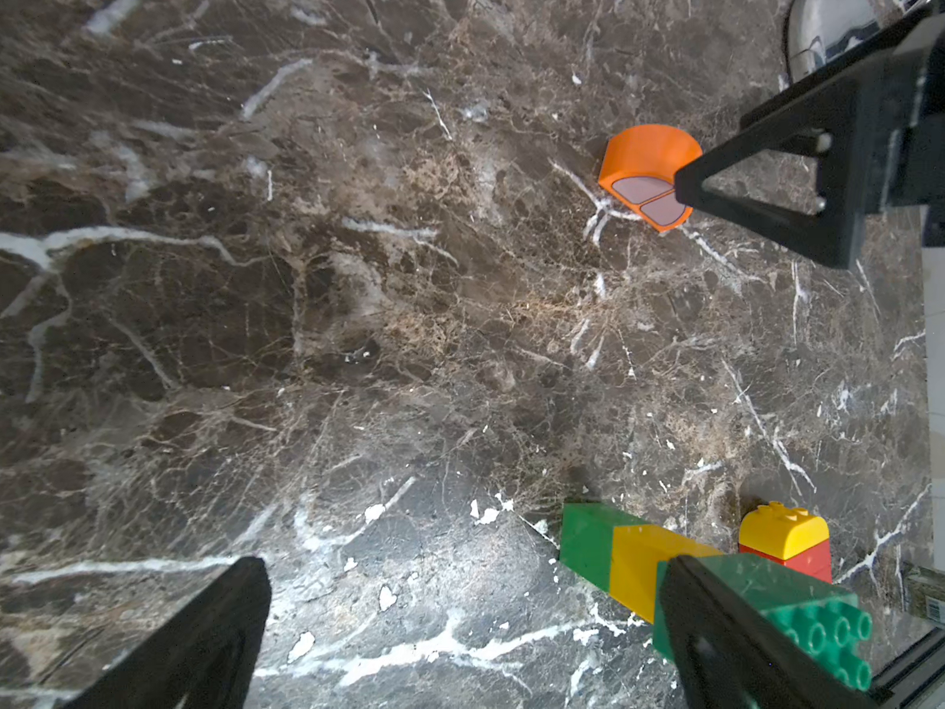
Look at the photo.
TCP correction for the orange dome located at (647, 153)	11.0cm to the right, 8.2cm up
remaining stroke from the gripper tips to the orange dome located at (647, 153)	20.0cm
